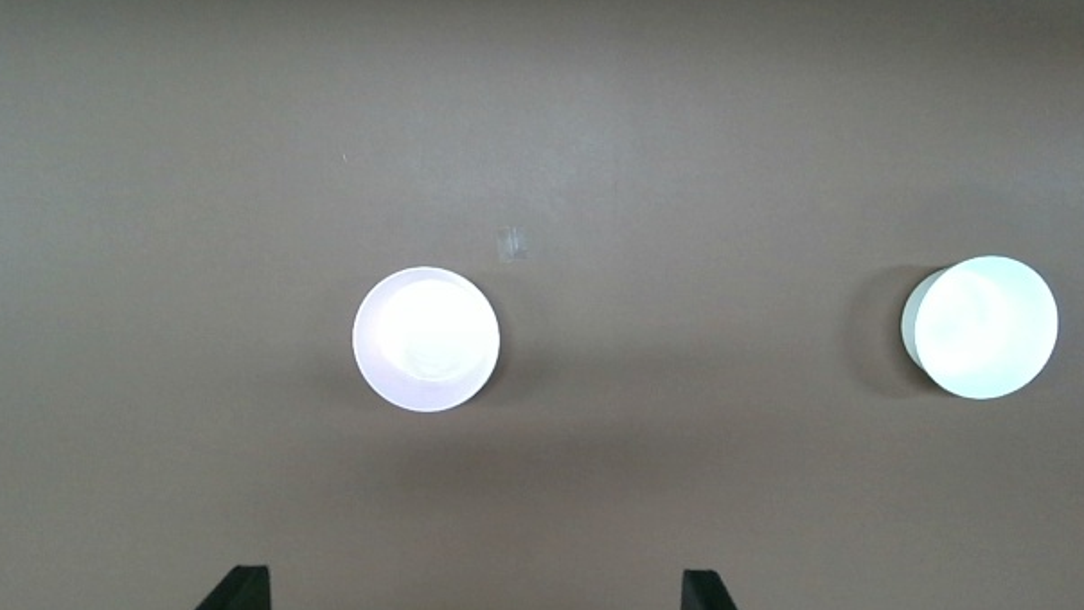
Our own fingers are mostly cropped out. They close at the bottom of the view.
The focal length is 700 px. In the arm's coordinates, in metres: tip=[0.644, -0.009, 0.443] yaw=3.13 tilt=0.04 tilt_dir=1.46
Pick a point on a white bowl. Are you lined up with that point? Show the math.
White bowl: at (428, 339)
Where the gripper would land: (514, 322)
Error right in the picture: about -0.075 m
Error up in the picture: about -0.013 m
Picture right, in the arm's axes = (cos(yaw), sin(yaw)) = (cos(3.13), sin(3.13)) = (-1.000, 0.012)
Picture up, in the arm's axes = (-sin(yaw), cos(yaw)) = (-0.012, -1.000)
Move = error right * picture right + error up * picture up = -0.075 * (-1.000, 0.012) + (-0.013) * (-0.012, -1.000) = (0.075, 0.012) m
New position = tip + move = (0.644, -0.009) + (0.075, 0.012) = (0.719, 0.003) m
Length of the move = sqrt(0.075^2 + 0.012^2) = 0.076 m
Lined up (within 0.02 m)? 0.076 >= 0.02, so no
